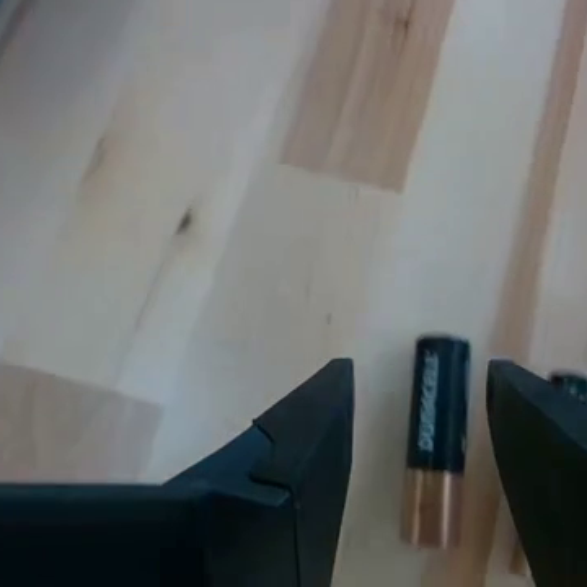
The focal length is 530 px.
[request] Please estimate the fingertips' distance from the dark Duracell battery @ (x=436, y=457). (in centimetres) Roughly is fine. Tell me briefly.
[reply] Distance from the fingertips to the dark Duracell battery @ (x=436, y=457): 2cm.
